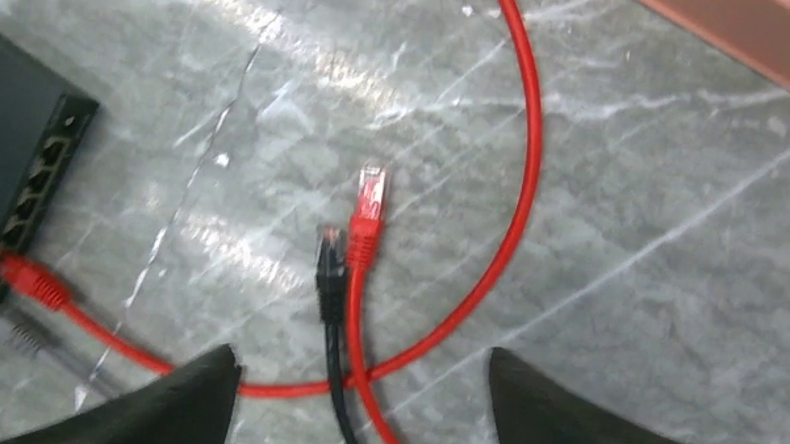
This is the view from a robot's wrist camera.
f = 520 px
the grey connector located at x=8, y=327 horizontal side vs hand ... Left
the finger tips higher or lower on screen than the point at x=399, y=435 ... Higher
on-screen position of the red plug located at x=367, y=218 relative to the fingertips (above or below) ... Above
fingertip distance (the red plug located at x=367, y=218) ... 8.5 cm
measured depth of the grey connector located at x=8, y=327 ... 24.3 cm
